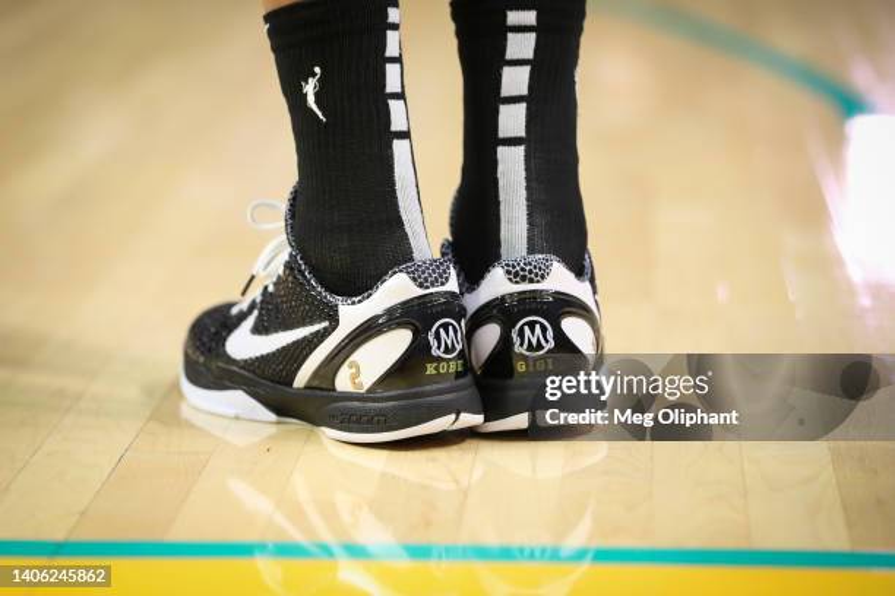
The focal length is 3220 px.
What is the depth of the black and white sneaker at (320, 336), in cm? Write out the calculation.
Opposite edges: (183, 349), (467, 351)
Actual size across the view ≈ 14.2 cm
Size in the image = √((467 - 183)² + (351 - 349)²) = 284 px
Depth = focal length × actual size / size in the image = 3220 × 14.2 / 284 = 161.0 cm
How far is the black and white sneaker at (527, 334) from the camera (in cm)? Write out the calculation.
Opposite edges: (538, 254), (538, 434)
Actual size across the view ≈ 9.1 cm
Size in the image = 434 - 254 = 180 px
Depth = focal length × actual size / size in the image = 3220 × 9.1 / 180 = 162.8 cm
